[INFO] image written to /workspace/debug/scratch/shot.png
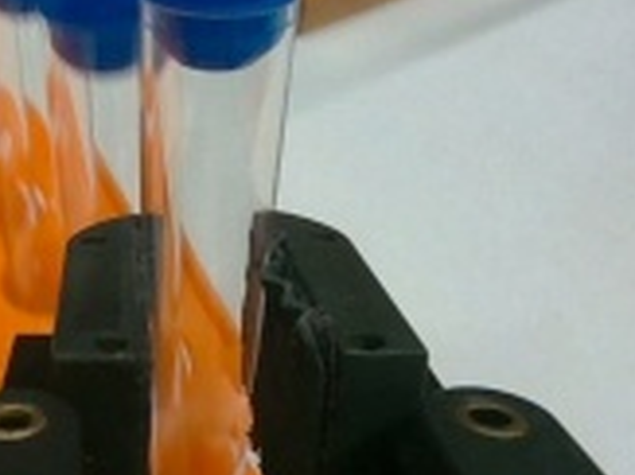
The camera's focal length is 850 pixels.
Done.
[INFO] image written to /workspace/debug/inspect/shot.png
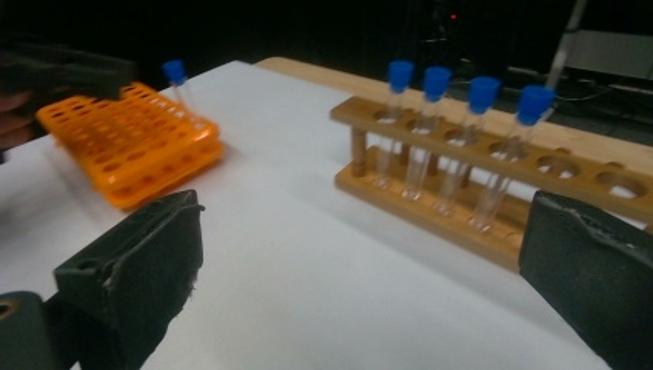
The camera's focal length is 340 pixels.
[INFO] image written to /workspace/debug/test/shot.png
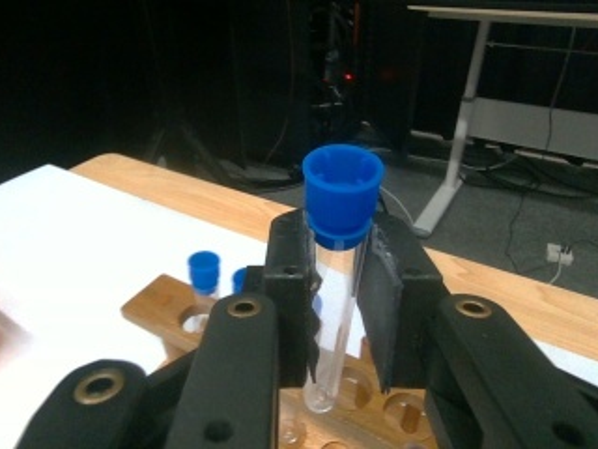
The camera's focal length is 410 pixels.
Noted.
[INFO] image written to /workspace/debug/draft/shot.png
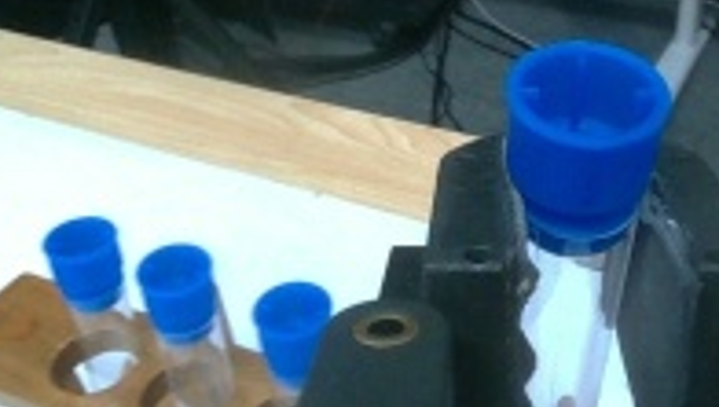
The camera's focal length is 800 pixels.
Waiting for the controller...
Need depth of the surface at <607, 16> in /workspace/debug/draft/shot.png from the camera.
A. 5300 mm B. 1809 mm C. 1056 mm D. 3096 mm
B
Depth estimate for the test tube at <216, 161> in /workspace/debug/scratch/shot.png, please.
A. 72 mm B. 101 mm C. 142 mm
A
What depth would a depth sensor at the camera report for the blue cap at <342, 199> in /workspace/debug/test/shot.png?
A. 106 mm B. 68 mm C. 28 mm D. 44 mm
B
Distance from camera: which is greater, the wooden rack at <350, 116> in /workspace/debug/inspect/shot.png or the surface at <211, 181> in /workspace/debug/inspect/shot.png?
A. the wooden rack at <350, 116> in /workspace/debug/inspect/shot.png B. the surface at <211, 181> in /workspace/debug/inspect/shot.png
B
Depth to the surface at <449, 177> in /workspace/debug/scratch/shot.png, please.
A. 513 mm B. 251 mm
B
